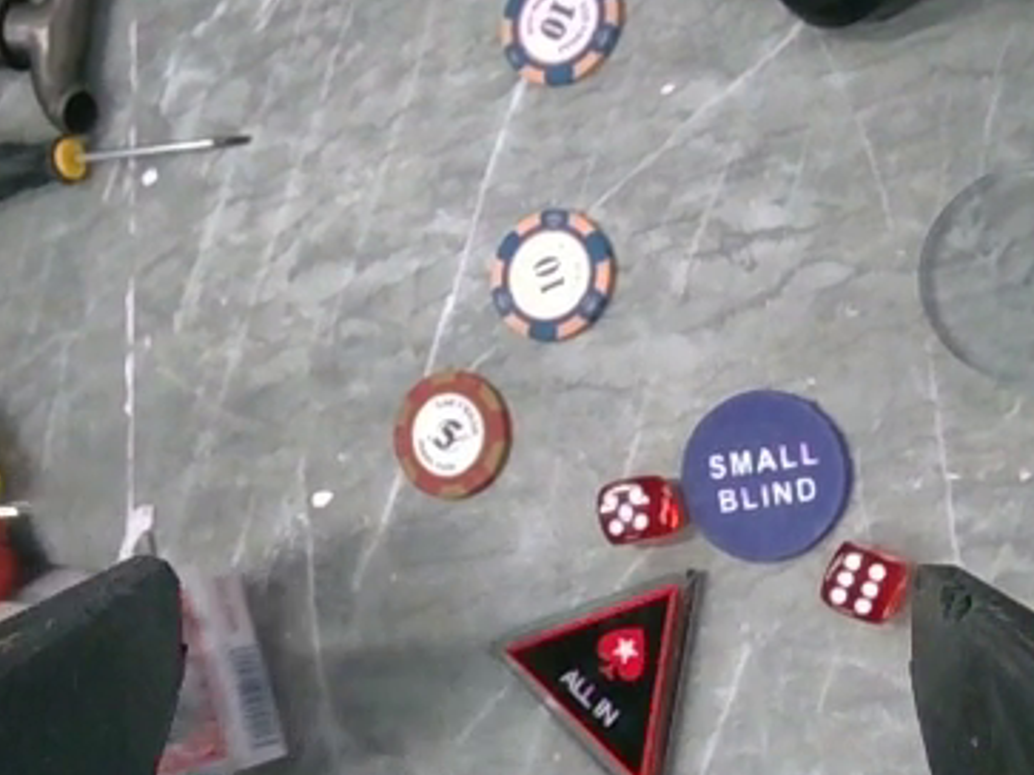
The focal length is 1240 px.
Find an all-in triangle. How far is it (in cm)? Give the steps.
Pixel: (602, 656)
Edges: (505, 659), (676, 691)
Span in pixels = √((676 − 505)² + (691 − 659)²) = 174 px
True span ≈ 5.3 cm
Depth = focal length × true span ÷ span in pixels = 1240 × 5.3 ÷ 174 = 37.8 cm
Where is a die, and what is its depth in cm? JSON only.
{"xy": [861, 591], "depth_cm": 31.8}
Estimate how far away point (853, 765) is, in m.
0.332
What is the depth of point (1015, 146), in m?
0.327
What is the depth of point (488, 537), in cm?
38.3
